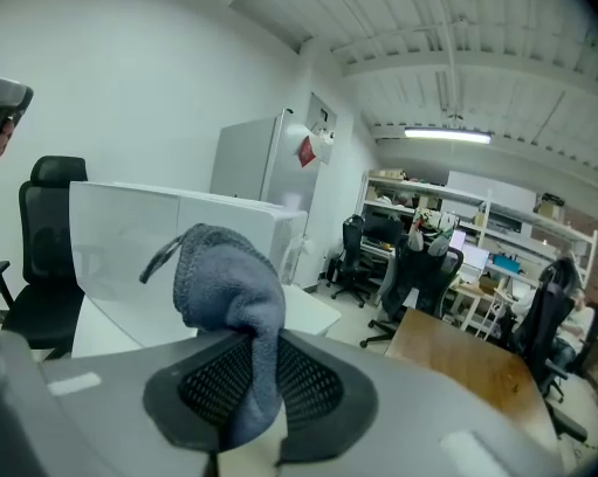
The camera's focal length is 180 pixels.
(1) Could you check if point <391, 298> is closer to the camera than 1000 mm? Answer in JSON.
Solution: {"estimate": false}
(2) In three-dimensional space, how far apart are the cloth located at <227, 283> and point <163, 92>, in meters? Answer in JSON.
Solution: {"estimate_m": 1.428}
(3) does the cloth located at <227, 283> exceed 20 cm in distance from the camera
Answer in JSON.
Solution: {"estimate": false}
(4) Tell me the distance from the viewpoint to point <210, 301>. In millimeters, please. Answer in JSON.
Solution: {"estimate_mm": 94}
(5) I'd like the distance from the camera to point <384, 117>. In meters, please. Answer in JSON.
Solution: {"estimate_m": 2.631}
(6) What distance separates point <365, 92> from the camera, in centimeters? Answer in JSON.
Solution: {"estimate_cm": 212.4}
